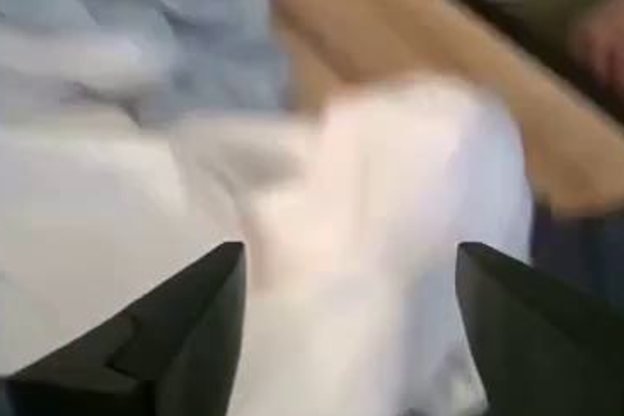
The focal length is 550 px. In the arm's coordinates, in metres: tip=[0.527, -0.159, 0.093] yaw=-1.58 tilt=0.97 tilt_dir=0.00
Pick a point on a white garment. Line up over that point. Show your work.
White garment: at (355, 203)
Going straight down, the gripper lands at: (351, 349)
Error right in the picture ≈ 0.003 m
Error up in the picture ≈ 0.036 m
Picture right, in the arm's axes = (cos(yaw), sin(yaw)) = (cos(-1.58), sin(-1.58)) = (-0.009, -1.000)
Picture up, in the arm's axes = (-sin(yaw), cos(yaw)) = (1.000, -0.009)
Move = error right · picture right + error up · picture up = 0.003 · (-0.009, -1.000) + 0.036 · (1.000, -0.009) = (0.036, -0.003) m
Target = tip + move = (0.527, -0.159) + (0.036, -0.003) = (0.563, -0.162) m
Length of the move = √(0.036² + (-0.003)²) = 0.036 m
Lined up to begin with (within 0.02 m)? 0.036 ≥ 0.02, so no
